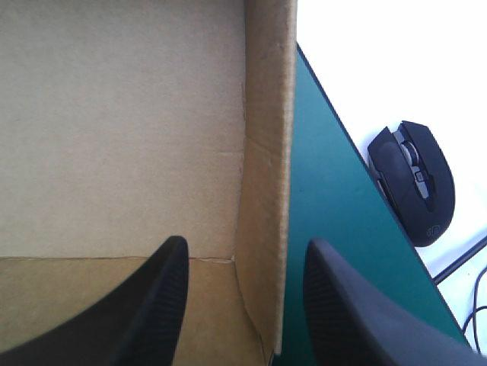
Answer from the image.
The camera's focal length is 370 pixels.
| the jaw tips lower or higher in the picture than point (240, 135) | lower |
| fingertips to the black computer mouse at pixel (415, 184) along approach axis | 161 mm |
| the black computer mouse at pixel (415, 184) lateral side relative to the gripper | right |
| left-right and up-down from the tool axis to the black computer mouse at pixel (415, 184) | right 129 mm, down 42 mm |
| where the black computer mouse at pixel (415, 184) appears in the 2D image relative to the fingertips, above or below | above |
